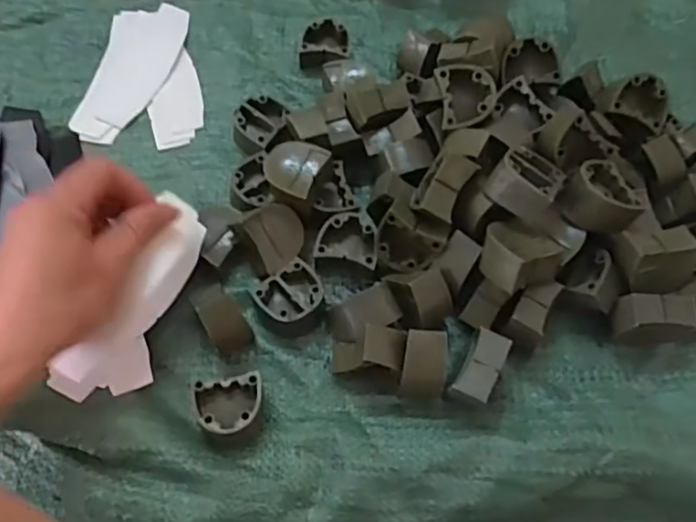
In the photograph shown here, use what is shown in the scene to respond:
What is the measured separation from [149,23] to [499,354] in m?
0.413

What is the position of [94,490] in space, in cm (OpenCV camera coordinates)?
(-15.2, 13.6, 35.8)

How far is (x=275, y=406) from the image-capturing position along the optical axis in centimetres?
40.3

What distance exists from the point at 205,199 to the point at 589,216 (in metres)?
0.273

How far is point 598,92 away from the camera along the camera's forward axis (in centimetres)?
49.9

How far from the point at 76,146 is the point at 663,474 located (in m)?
0.476

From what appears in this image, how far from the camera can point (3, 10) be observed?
525 millimetres

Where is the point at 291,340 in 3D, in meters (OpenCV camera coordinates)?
(-0.041, 0.055, 0.426)

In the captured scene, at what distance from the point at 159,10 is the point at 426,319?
373 millimetres

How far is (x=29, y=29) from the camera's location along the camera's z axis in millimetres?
525

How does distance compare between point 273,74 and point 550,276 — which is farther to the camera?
point 273,74

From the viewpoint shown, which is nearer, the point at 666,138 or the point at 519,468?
the point at 519,468

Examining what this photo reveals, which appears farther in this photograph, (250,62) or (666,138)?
(250,62)

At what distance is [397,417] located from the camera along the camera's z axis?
0.401 meters

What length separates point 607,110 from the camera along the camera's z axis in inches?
18.96

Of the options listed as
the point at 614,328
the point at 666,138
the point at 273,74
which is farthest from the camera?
the point at 273,74

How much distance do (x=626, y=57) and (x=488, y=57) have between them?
0.527 ft

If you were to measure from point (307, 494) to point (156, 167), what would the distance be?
27.1 centimetres

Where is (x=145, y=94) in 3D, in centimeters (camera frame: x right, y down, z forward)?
(-17.3, -14.1, 50.9)

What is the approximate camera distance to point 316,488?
378 millimetres

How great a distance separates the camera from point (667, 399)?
416 mm

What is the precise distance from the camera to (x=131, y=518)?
356mm

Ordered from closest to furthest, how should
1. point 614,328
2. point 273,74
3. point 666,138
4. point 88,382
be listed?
point 88,382, point 614,328, point 666,138, point 273,74
